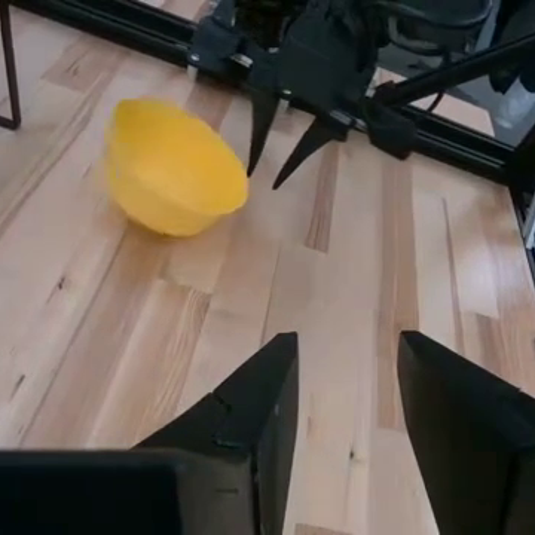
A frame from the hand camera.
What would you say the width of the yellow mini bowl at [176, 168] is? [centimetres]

about 11.4 cm

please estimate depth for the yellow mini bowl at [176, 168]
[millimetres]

about 428 mm

